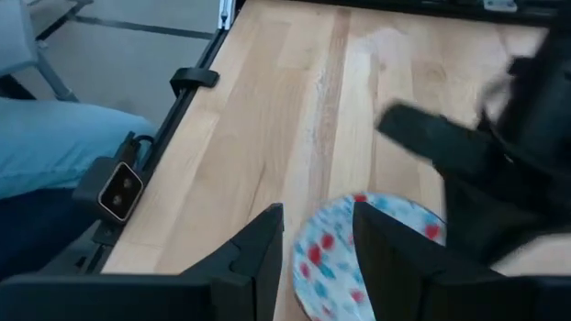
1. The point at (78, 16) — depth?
80.1 in.
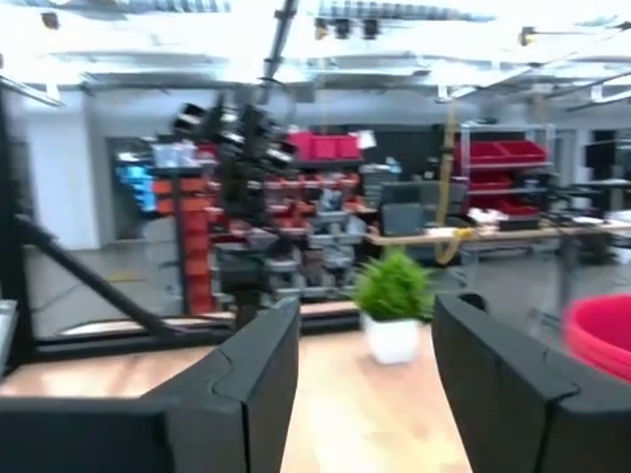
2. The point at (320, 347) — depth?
27.5 in.
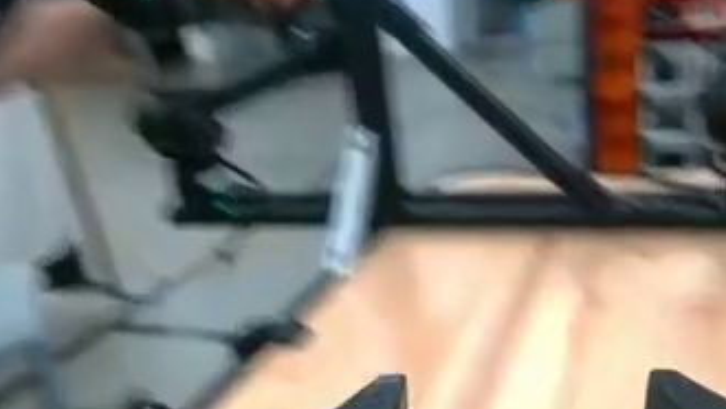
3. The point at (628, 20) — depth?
97.2 in.
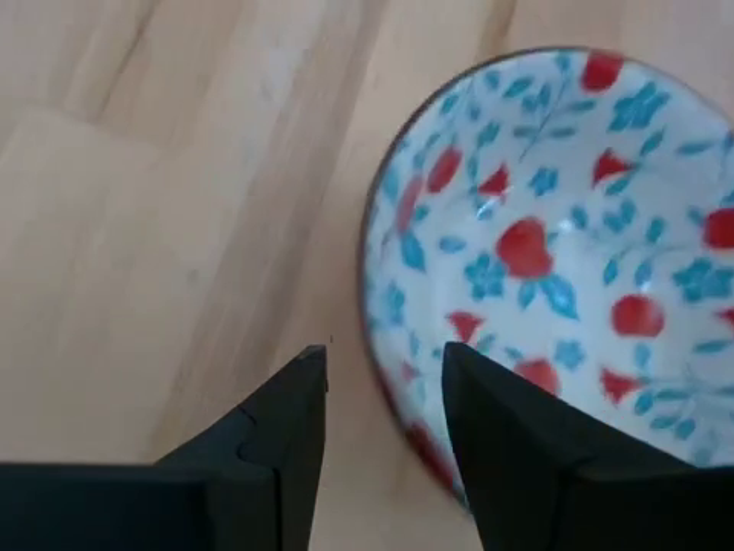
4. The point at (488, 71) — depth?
4.5 in.
